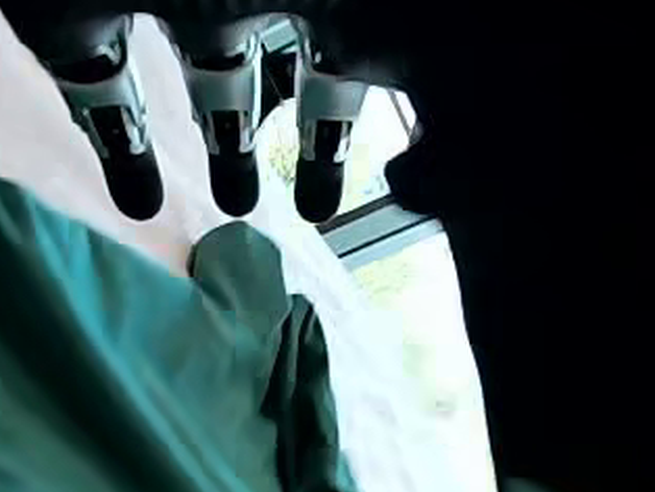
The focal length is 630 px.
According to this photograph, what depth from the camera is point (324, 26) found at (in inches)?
3.04

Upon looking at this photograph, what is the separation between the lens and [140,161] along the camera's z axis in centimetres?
15.7

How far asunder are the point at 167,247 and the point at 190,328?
0.276 feet

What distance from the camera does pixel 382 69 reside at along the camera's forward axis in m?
0.063

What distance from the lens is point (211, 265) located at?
15.89 inches

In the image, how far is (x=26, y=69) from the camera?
0.286m

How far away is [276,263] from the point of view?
0.449 m

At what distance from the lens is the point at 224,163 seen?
0.170 m

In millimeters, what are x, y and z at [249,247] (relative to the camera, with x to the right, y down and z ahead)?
(-55, 1, 434)

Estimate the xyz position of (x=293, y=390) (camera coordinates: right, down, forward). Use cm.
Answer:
(-2.2, 9.0, 38.4)

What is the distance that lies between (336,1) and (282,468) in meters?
0.319

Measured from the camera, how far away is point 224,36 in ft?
0.378

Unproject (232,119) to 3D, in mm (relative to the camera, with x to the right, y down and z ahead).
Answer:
(-24, -31, 159)

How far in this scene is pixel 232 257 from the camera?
1.372 ft
